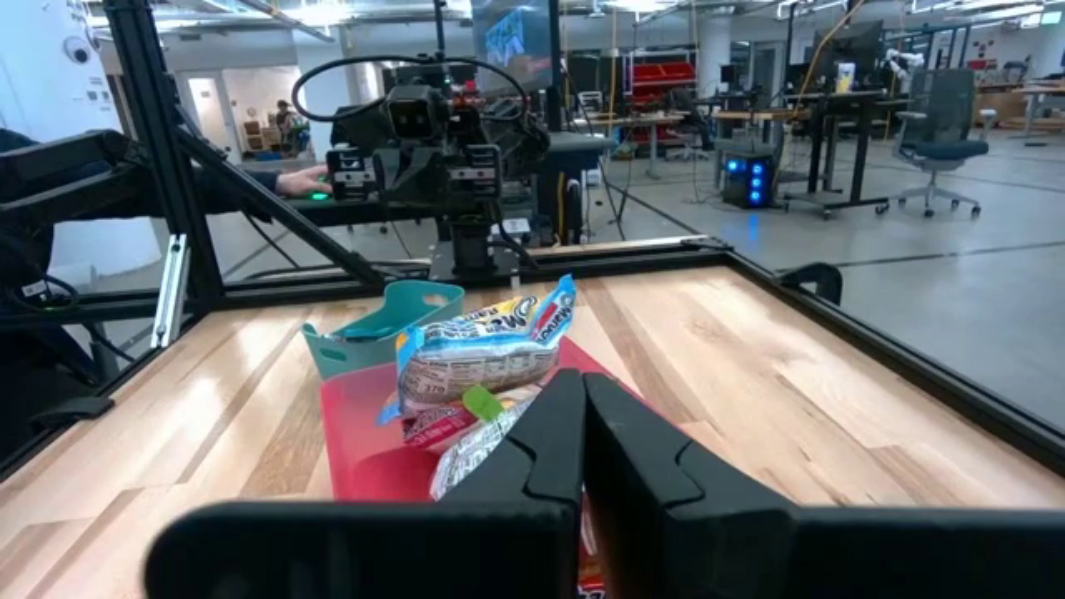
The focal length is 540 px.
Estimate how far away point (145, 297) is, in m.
0.745
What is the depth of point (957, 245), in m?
3.532
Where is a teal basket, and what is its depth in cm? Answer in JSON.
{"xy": [350, 348], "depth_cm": 45.9}
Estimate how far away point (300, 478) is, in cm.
38.6
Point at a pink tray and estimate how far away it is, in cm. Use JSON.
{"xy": [378, 471], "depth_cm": 38.4}
